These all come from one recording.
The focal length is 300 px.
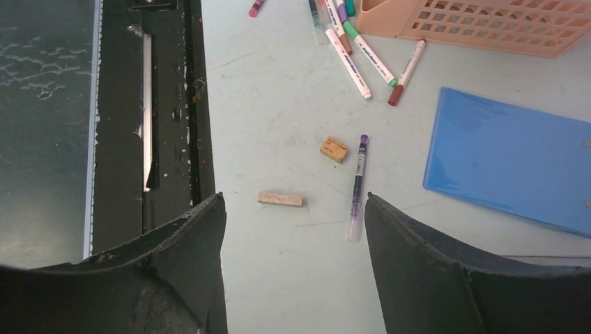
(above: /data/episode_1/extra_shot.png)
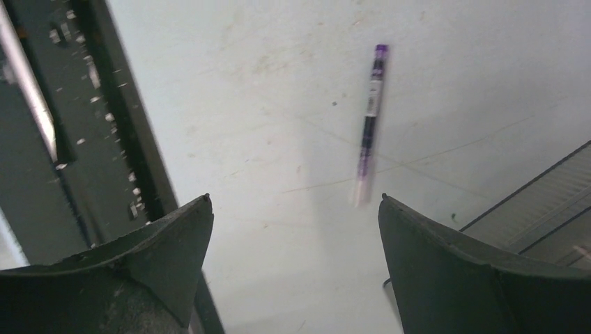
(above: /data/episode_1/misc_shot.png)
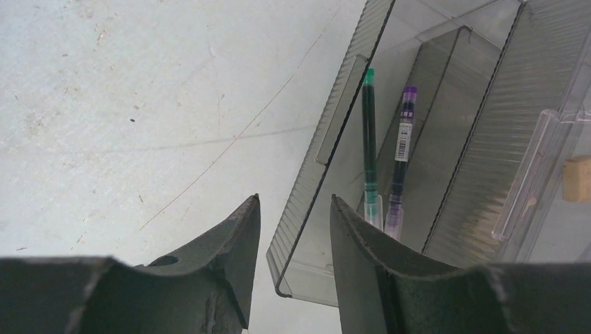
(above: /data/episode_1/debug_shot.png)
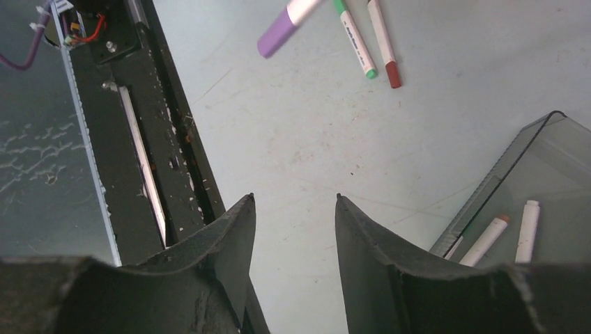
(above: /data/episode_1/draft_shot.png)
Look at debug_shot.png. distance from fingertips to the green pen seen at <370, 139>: 4.1 inches
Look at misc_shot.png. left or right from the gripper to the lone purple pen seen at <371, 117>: Right
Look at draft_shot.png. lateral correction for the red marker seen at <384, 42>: Right
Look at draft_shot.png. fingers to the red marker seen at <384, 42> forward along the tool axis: 10.4 inches
